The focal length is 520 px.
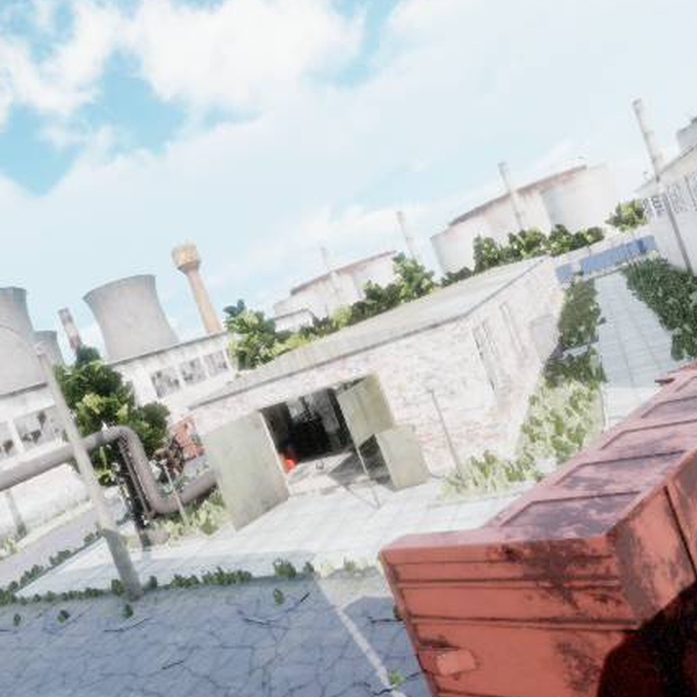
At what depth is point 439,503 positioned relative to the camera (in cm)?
1578

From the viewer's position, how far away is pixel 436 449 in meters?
18.7

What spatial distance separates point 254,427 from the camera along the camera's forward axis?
2108 cm

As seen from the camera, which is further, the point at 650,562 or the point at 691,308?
the point at 691,308

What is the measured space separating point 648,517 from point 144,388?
1862 inches

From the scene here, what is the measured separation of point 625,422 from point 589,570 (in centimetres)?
338

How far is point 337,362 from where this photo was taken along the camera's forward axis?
19489 millimetres

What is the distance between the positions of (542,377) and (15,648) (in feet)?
77.2

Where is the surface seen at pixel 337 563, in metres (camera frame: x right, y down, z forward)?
(-0.36, 5.91, 14.24)

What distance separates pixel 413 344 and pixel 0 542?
3231 cm

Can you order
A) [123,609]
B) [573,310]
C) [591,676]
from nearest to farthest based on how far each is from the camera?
[591,676] → [123,609] → [573,310]

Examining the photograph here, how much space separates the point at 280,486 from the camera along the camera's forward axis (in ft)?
70.0

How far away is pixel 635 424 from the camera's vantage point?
8.22 metres

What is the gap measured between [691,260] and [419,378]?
32565 millimetres

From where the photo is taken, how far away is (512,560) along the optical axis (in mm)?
6108

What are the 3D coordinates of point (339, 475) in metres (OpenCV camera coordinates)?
(-0.49, 5.42, 22.13)

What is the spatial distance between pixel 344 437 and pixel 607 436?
21558 millimetres

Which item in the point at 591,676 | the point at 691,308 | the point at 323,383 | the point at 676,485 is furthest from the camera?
the point at 691,308

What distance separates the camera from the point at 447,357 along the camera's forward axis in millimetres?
17883

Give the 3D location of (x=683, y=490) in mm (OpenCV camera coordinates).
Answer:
(3912, 1694, 6573)

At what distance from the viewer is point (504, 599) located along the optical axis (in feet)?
20.6

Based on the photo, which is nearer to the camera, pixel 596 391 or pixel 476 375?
pixel 476 375

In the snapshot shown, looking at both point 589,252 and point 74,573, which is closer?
point 74,573
